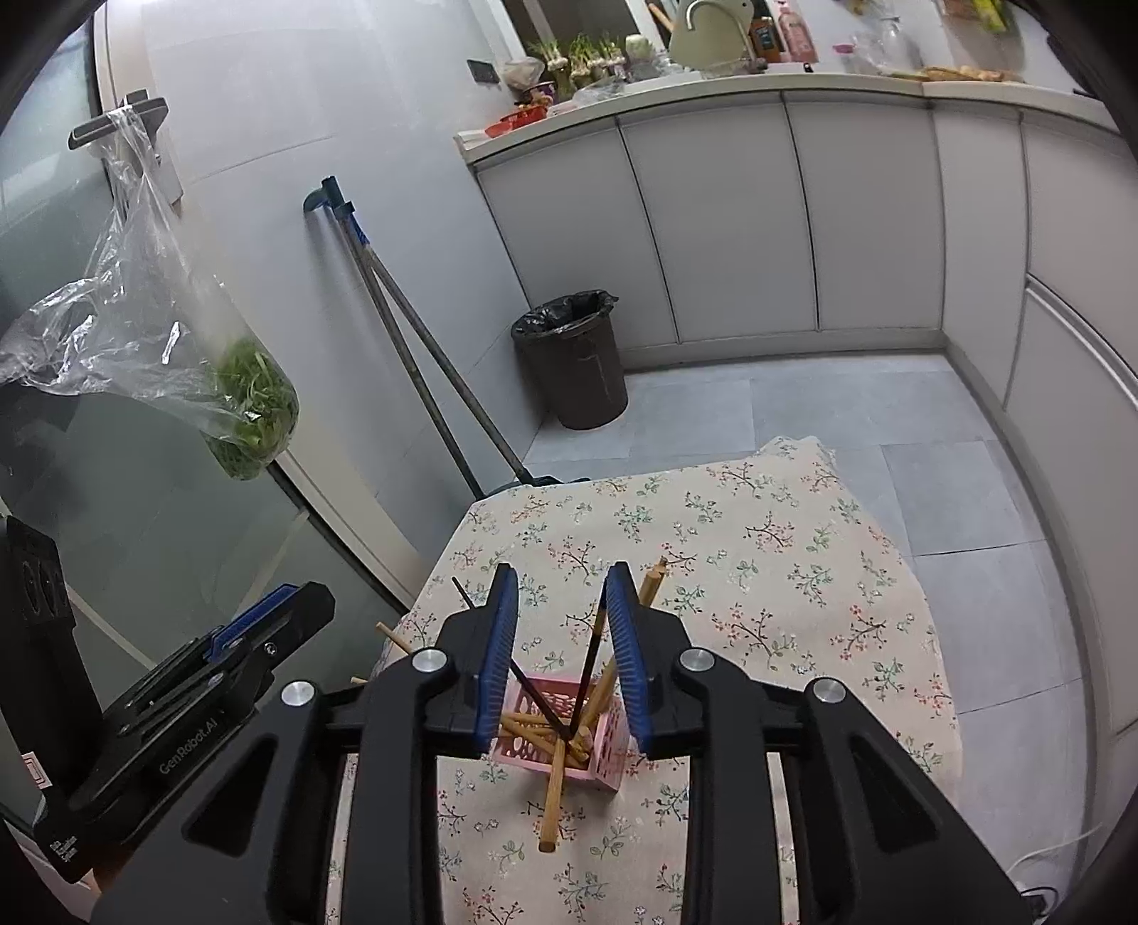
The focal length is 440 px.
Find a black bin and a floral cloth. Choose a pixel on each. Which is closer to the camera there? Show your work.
Black bin: at (567, 341), depth ≈ 99.9 cm
Floral cloth: at (784, 579), depth ≈ 39.3 cm
Depths: 39.3 < 99.9
Closer to the camera: floral cloth
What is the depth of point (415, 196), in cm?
77.9
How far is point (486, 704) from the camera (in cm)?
7.9
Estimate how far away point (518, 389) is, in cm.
117.0
